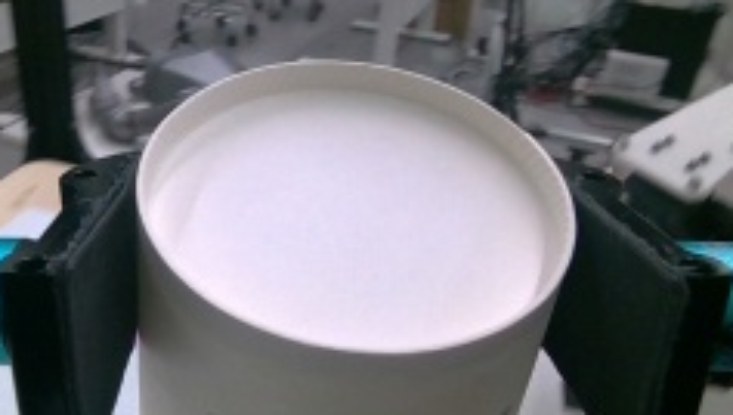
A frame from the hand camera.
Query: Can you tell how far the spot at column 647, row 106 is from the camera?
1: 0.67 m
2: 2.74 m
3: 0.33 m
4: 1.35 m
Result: 2
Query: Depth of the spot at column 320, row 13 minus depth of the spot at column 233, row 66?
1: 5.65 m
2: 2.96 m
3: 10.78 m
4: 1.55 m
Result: 4
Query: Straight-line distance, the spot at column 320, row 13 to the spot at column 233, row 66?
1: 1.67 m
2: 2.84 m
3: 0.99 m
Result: 1
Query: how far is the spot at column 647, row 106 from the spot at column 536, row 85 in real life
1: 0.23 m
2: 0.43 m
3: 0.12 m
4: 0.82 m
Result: 2
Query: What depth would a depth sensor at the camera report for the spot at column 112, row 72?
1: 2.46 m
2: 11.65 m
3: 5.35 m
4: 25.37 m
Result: 1
